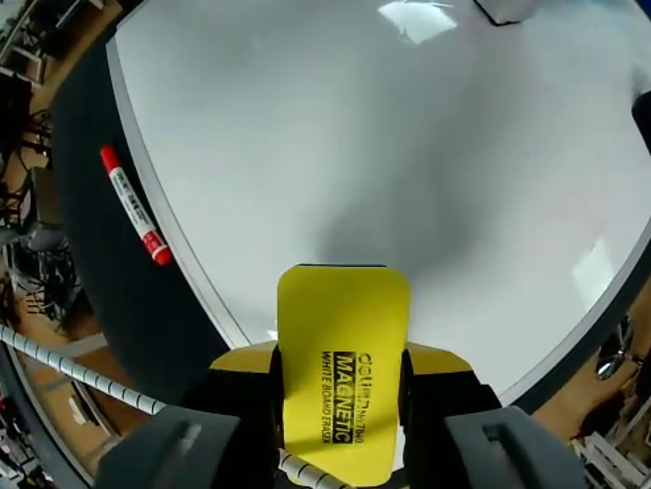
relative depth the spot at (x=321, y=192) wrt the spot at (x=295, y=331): 8.3 cm
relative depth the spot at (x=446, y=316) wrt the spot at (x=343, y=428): 8.2 cm
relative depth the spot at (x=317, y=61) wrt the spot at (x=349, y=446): 8.7 cm
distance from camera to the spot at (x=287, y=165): 17.9 cm
